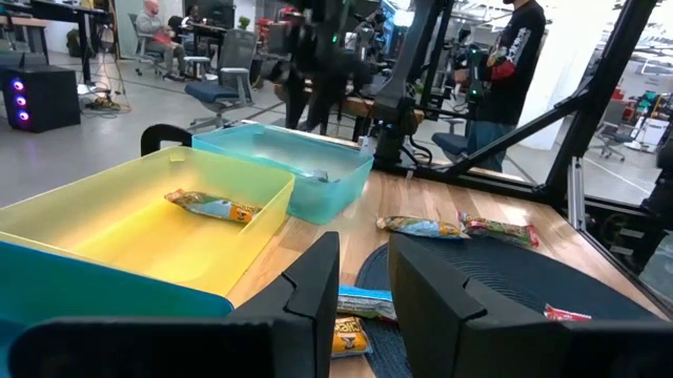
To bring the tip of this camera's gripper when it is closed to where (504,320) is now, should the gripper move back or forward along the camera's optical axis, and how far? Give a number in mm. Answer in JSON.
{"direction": "back", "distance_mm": 53}

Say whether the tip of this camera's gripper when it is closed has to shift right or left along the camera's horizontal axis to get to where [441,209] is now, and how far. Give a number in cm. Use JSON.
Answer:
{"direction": "right", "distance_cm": 17.4}

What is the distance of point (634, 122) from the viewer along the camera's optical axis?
386.9 cm

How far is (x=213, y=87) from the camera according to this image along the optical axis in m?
3.514

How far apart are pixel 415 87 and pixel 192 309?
25.18 inches

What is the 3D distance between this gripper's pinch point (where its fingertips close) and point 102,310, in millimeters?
234

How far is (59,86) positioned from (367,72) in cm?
357.4

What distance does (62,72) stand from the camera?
2.938 metres

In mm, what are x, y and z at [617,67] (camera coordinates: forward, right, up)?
(615, 509, 228)

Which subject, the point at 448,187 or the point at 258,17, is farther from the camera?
the point at 258,17

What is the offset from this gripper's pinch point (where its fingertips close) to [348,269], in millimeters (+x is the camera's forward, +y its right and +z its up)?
(291, 1, -71)

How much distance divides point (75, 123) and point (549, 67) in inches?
191.76

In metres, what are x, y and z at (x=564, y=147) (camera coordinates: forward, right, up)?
(0.690, 0.460, 0.092)

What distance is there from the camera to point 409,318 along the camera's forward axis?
83 millimetres

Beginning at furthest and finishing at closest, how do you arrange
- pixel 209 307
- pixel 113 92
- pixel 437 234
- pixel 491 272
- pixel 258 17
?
pixel 258 17
pixel 113 92
pixel 437 234
pixel 491 272
pixel 209 307

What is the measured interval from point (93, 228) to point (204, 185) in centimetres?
15.5

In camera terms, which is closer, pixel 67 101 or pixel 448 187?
pixel 448 187

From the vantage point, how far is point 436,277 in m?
0.074

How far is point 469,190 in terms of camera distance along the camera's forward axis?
0.731 metres

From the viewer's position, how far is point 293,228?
0.464m

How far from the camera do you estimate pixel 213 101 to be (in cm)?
342.3

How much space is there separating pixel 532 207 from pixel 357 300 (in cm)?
54.0

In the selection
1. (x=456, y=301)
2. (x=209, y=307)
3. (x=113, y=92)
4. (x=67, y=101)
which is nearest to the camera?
(x=456, y=301)

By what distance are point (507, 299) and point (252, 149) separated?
68.9cm

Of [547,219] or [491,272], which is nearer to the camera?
[491,272]

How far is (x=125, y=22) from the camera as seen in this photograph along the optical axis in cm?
451.9

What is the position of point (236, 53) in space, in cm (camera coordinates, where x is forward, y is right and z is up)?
(343.5, -104.1, 141.4)
